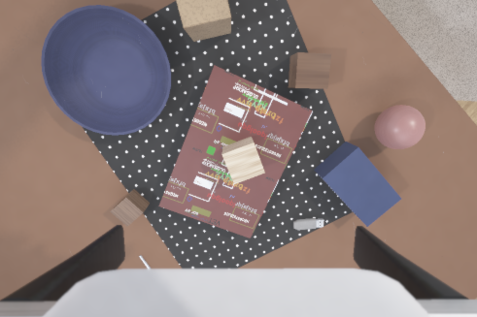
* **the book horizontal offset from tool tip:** Left: 0.025 m
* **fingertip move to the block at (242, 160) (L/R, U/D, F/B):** Right: 0.001 m, up: 0.006 m, forward: 0.174 m
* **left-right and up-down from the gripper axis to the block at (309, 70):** Right: 0.077 m, up: 0.105 m
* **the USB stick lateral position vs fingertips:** Right: 0.097 m
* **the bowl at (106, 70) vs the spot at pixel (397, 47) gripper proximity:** The bowl
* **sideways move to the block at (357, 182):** Right: 0.151 m
